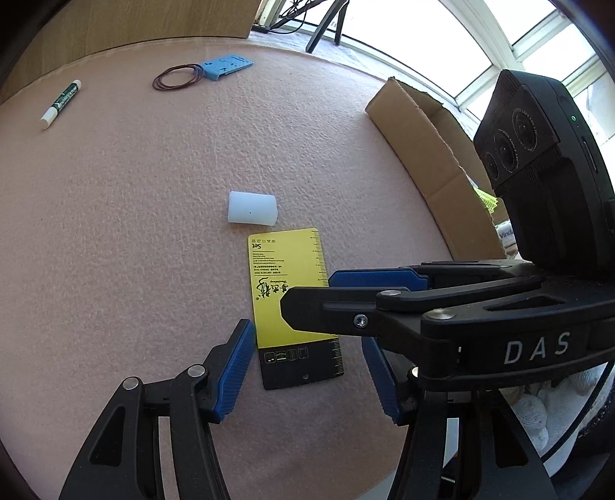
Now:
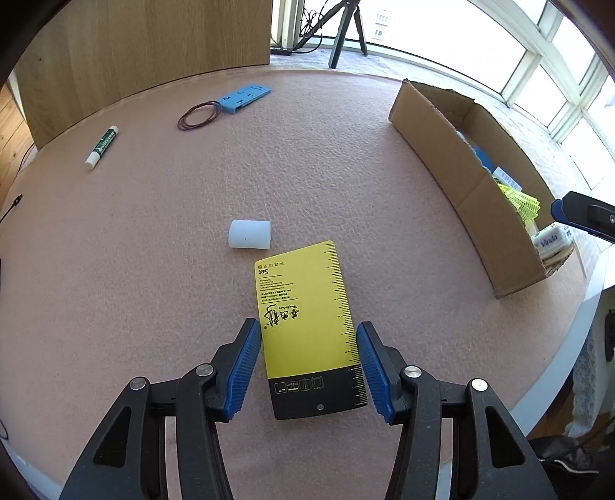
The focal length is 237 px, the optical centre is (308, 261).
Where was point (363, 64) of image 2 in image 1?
[335, 53]
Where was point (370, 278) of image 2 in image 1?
[365, 258]
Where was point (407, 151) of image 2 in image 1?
[382, 142]
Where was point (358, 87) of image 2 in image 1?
[335, 75]
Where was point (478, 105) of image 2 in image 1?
[445, 109]
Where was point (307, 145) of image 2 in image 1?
[295, 124]
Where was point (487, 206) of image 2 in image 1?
[458, 200]
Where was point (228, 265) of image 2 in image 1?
[227, 242]
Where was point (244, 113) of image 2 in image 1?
[226, 81]
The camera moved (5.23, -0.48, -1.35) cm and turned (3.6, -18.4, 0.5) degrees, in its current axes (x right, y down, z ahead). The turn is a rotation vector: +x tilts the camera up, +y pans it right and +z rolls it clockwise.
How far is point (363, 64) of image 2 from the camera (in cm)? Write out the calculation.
Match in image 1: (335, 53)
Lens distortion: too large to triangulate
Depth ≈ 36.3 cm
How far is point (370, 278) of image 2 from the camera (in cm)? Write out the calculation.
Match in image 1: (365, 258)
Lens distortion: small
Without the rotation = (365, 258) rotated by (-3.6, 18.4, -0.5) degrees = (456, 273)
Shift in x = 456 - 370 = 86 px
Pixels from centre = 456 - 308 = 148 px
Depth = (focal length * move right - pixels from centre * move ahead) / shift = (237 * 5.23 - 148 * (-1.35)) / 86 = (1239.51 - (-199.8)) / 86 = 1439.31 / 86 = 16.7 cm
